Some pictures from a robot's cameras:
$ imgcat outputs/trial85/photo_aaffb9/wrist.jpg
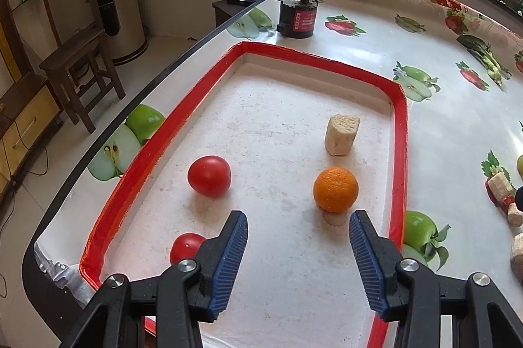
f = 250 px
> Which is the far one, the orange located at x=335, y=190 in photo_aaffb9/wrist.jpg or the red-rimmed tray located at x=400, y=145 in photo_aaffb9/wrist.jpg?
the red-rimmed tray
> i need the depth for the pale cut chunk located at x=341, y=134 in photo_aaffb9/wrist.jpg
211 mm
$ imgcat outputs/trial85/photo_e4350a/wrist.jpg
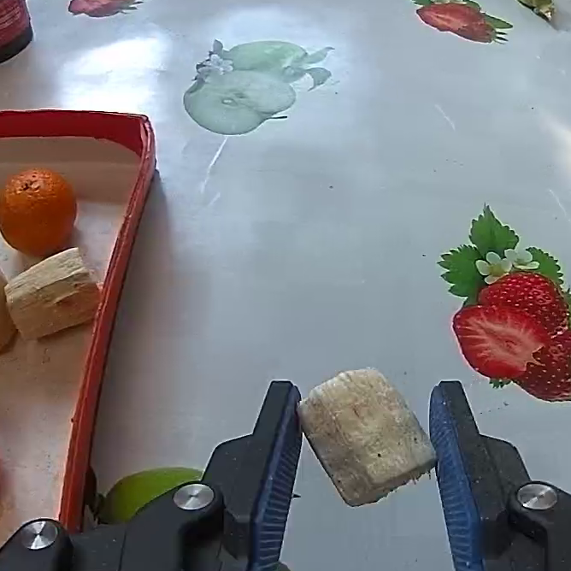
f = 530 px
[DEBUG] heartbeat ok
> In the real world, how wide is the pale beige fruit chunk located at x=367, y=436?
22 mm
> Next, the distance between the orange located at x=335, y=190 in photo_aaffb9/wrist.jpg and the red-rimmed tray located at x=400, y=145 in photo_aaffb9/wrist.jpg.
93 mm
